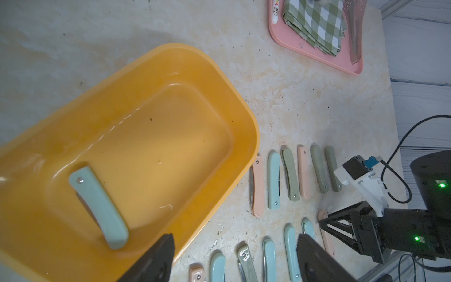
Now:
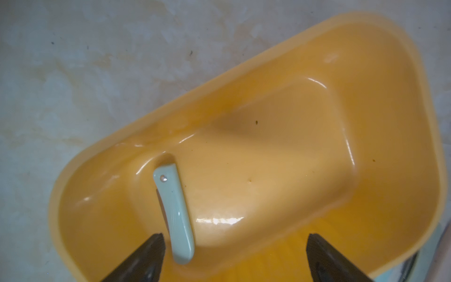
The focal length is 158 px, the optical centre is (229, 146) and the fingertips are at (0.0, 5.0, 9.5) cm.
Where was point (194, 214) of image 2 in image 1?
[119, 203]
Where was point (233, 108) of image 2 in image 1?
[128, 113]
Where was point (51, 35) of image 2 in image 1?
out of view
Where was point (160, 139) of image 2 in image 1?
[67, 149]
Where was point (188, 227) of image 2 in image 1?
[117, 215]
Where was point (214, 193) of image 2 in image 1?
[133, 180]
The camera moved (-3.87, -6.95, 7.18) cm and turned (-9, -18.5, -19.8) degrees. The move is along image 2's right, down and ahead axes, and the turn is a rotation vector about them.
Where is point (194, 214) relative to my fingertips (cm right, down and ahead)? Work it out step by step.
Same point in image 1: (119, 203)
Lens distortion: small
Corrected for the turn = (119, 203) rotated by (9, 18.5, 19.8) degrees = (177, 145)
Shift in y = 145 - 214 = -69 px
Pixels from centre = 145 - 146 = -1 px
Depth = (focal length × move down - pixels from centre × move ahead) / shift = (158 × (-6.95) - (-1) × 7.18) / (-69) = (-1098.1 - (-7.18)) / (-69) = -1090.92 / (-69) = 15.8 cm
Right of the camera ≈ -3.5 cm
Down from the camera ≈ 6.4 cm
Offset = (right, down, depth) - fingertips = (-3.5, 6.4, 15.8) - (0.0, 5.0, 9.5) = (-3.5, 1.4, 6.3) cm
Is that point where the fingertips would close? no
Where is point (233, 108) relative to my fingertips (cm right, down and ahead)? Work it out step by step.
Same point in image 1: (128, 113)
Lens distortion: small
Corrected for the turn = (128, 113) rotated by (9, 18.5, 19.8) degrees = (204, 70)
Shift in y = 70 - 108 = -38 px
Pixels from centre = 70 - 146 = -76 px
Depth = (focal length × move down - pixels from centre × move ahead) / shift = (158 × (-6.95) - (-76) × 7.18) / (-38) = (-1098.1 - (-545.68)) / (-38) = -552.42 / (-38) = 14.5 cm
Right of the camera ≈ 0.4 cm
Down from the camera ≈ -3.2 cm
Offset = (right, down, depth) - fingertips = (0.4, -3.2, 14.5) - (0.0, 5.0, 9.5) = (0.4, -8.2, 5.0) cm
Is that point where the fingertips would close? no
